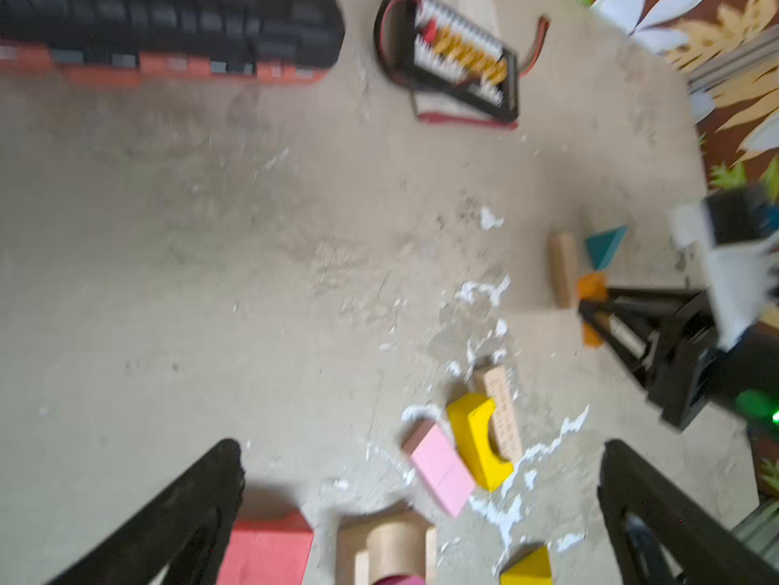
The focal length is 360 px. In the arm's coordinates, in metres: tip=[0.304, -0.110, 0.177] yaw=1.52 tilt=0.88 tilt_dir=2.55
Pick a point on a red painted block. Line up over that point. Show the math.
Red painted block: pixel (270, 545)
Where the gripper would land: (277, 403)
Error right in the picture ≈ -0.004 m
Error up in the picture ≈ -0.063 m
Picture right, in the arm's axes = (cos(yaw), sin(yaw)) = (cos(1.52), sin(1.52)) = (0.051, 0.999)
Picture up, in the arm's axes = (-sin(yaw), cos(yaw)) = (-0.999, 0.051)
Move = error right × picture right + error up × picture up = -0.004 × (0.051, 0.999) + (-0.063) × (-0.999, 0.051) = (0.063, -0.007) m
New position = tip + move = (0.304, -0.110) + (0.063, -0.007) = (0.367, -0.117) m
Length of the move = √(0.063² + (-0.007)²) = 0.063 m
Already lined up (within 0.02 m)? 0.063 ≥ 0.02, so no
